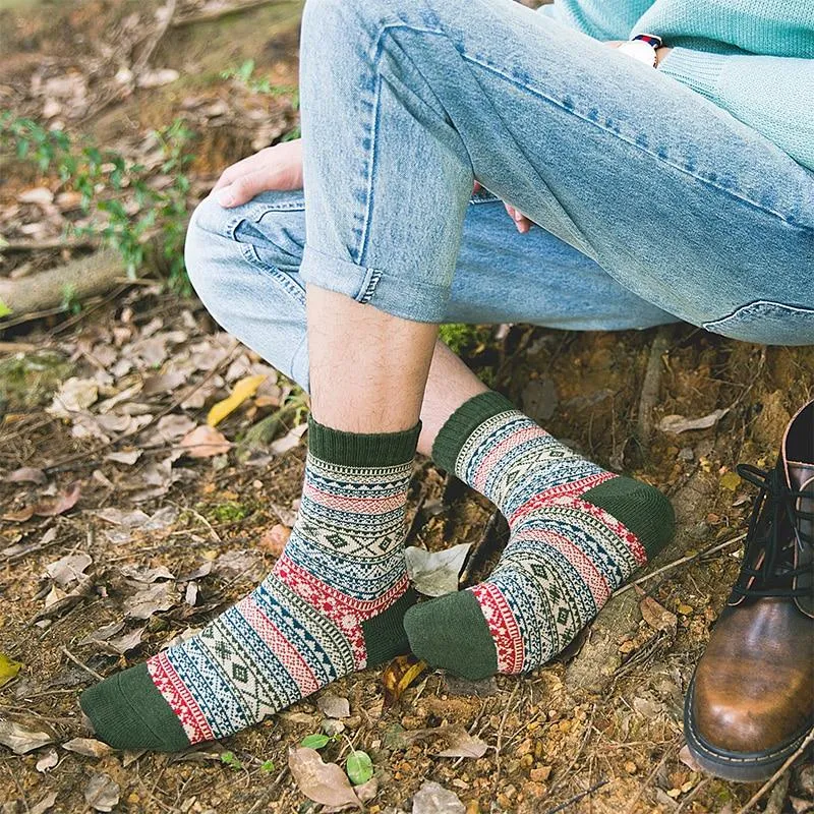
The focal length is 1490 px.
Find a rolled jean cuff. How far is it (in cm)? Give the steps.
Position in the image: (375, 287)
Opposite edges: (302, 264), (446, 309)
Apparent span = √((446 − 302)² + (309 − 264)²) = 151 px
Actual span ≈ 10.9 cm
Depth = focal length × actual span ÷ apparent span = 1490 × 10.9 ÷ 151 = 107.6 cm
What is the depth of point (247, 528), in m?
1.47
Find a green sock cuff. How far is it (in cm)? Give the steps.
Position in the image: (361, 446)
Opposite edges: (308, 443), (414, 449)
Apparent span = √((414 − 308)² + (449 − 443)²) = 106 px
Actual span ≈ 7.9 cm
Depth = focal length × actual span ÷ apparent span = 1490 × 7.9 ÷ 106 = 111.0 cm
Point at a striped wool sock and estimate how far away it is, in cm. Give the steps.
Position in the image: (288, 609)
Opposite edges: (148, 747), (416, 426)
Apparent span = √((416 − 148)² + (747 − 426)²) = 418 px
Actual span ≈ 33.0 cm
Depth = focal length × actual span ÷ apparent span = 1490 × 33.0 ÷ 418 = 117.6 cm
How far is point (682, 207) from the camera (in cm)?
106.9
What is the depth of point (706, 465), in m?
1.36
